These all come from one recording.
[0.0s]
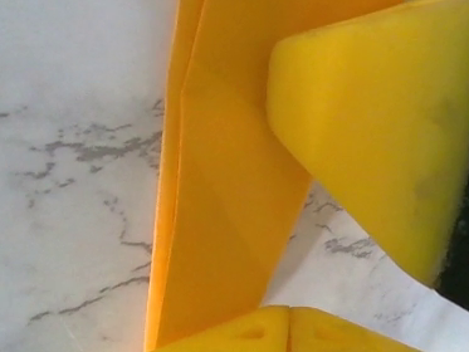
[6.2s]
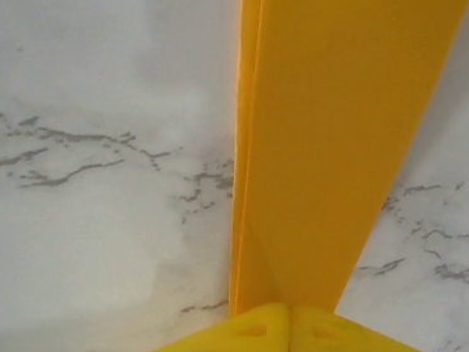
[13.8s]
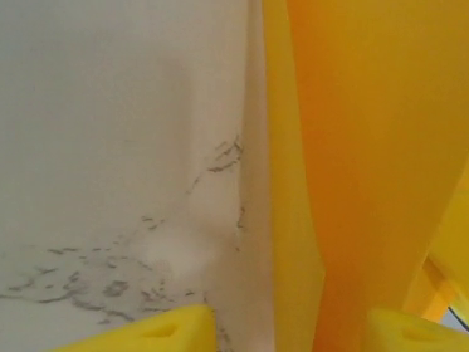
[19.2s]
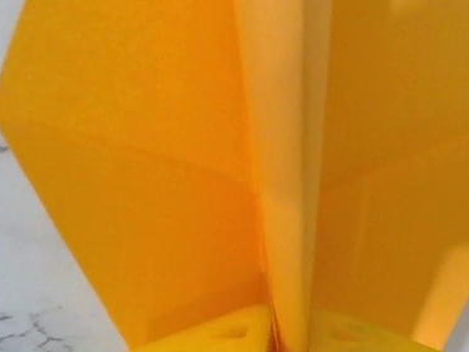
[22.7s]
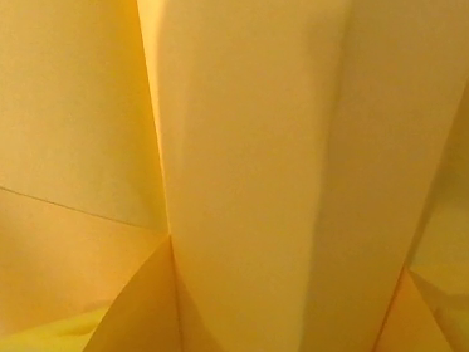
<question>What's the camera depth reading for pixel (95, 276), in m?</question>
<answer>0.091 m</answer>
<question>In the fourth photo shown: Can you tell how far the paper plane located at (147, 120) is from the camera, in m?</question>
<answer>0.098 m</answer>
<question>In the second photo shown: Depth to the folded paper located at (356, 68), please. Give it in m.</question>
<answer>0.090 m</answer>
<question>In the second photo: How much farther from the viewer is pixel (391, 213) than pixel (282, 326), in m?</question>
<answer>0.020 m</answer>
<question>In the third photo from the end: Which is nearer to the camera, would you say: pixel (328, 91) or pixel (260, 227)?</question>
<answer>Pixel (328, 91)</answer>
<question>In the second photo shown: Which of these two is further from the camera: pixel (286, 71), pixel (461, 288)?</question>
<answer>Pixel (461, 288)</answer>
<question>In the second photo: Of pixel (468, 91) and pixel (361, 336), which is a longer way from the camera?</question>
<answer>Pixel (468, 91)</answer>
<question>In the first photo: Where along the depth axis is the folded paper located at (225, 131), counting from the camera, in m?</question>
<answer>0.080 m</answer>
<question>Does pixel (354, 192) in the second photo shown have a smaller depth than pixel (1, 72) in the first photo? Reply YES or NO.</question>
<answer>NO</answer>
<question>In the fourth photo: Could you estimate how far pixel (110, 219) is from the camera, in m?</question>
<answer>0.101 m</answer>
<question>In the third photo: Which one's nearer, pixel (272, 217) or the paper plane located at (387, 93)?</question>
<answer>The paper plane located at (387, 93)</answer>
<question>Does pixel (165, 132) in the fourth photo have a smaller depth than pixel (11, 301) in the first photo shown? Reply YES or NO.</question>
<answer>NO</answer>
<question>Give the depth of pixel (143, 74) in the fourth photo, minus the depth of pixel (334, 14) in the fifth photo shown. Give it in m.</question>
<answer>0.029 m</answer>
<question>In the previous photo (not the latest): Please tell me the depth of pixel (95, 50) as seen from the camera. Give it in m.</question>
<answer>0.097 m</answer>
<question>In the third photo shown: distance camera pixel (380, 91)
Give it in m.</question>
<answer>0.122 m</answer>
